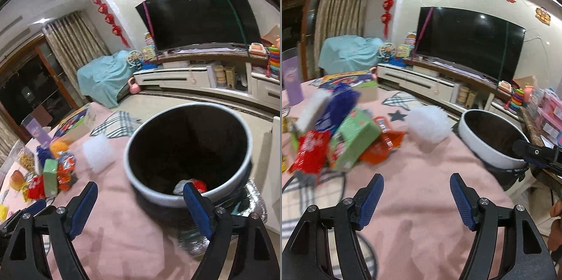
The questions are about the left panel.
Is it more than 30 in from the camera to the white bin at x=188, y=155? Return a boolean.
false
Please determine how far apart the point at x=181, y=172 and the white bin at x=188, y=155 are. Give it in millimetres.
About 46 mm.
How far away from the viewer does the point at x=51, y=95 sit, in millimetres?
Around 2950 mm.
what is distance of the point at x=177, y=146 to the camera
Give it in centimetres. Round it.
Roughly 30 cm from the viewpoint.
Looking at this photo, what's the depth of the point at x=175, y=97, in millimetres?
Close to 1392 mm.
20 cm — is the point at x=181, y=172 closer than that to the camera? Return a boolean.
false
